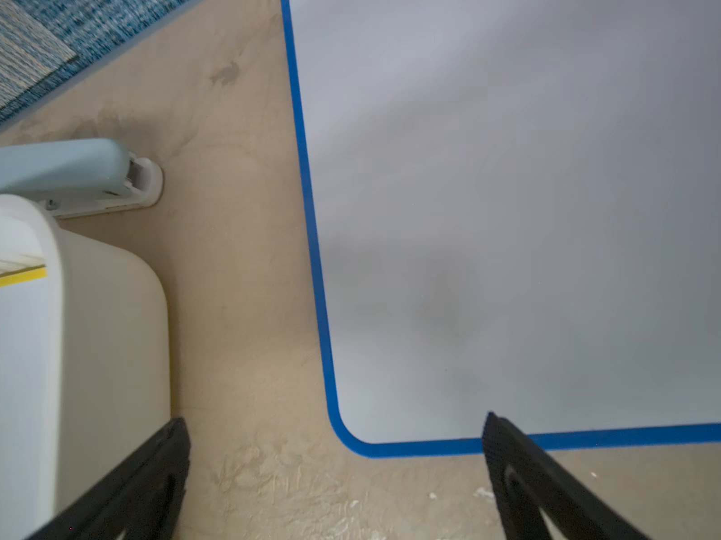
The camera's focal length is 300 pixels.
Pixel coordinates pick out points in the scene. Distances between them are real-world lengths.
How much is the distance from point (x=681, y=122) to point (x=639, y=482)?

0.138 m

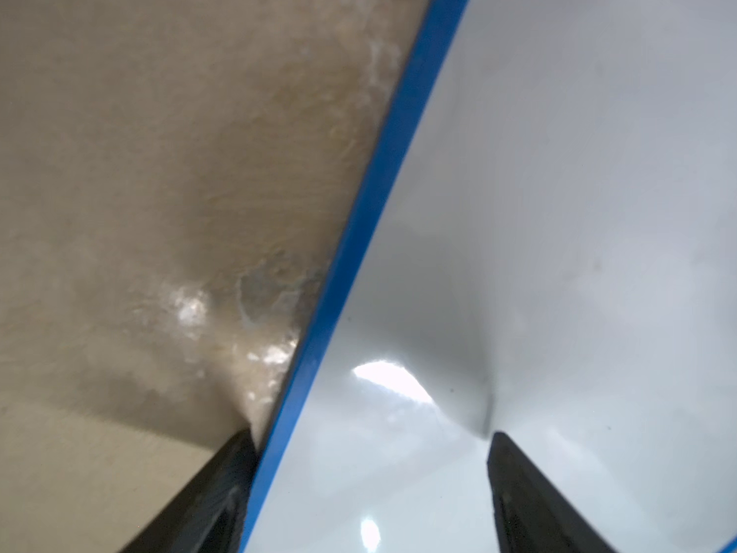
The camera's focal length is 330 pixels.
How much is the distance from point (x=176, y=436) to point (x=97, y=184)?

0.067 m

